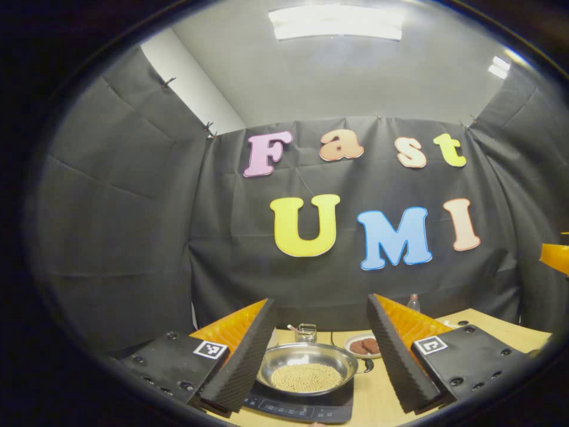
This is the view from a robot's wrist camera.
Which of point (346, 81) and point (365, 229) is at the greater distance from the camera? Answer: Point (346, 81)
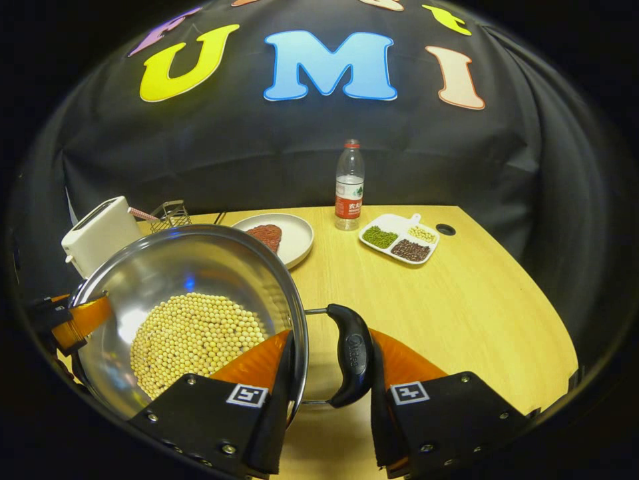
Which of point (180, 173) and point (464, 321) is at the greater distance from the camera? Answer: Point (180, 173)
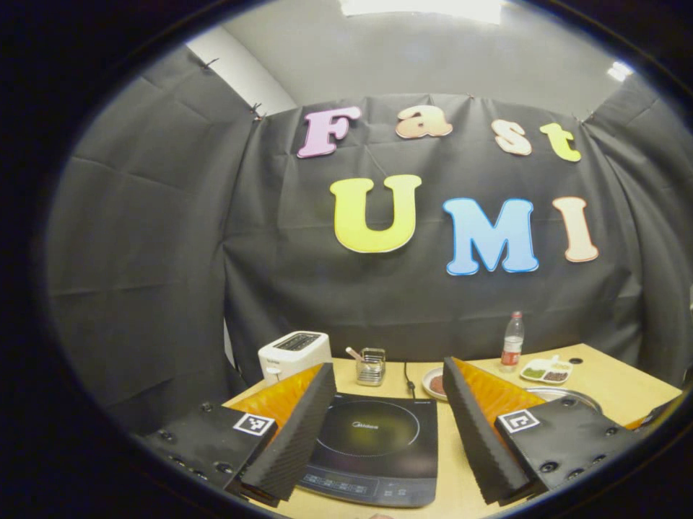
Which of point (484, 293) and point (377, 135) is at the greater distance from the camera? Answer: Point (377, 135)
